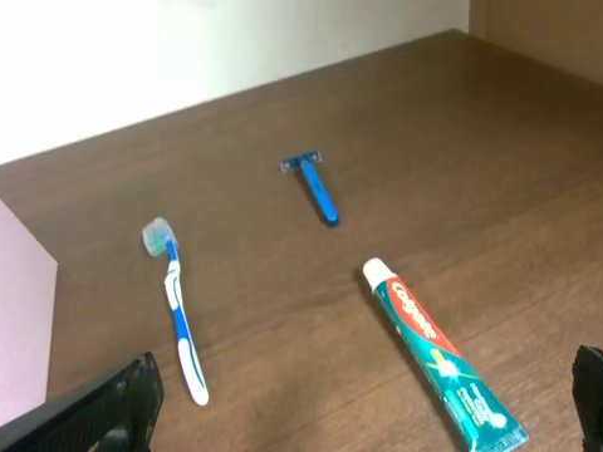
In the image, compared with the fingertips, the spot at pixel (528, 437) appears lower.
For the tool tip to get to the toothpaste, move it 72 millimeters right, 116 millimeters down and 76 millimeters forward.
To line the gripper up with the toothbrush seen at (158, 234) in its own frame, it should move 172 millimeters left and 83 millimeters down.
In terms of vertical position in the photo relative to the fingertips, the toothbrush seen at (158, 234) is further up.
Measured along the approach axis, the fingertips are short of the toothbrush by 245 millimeters.
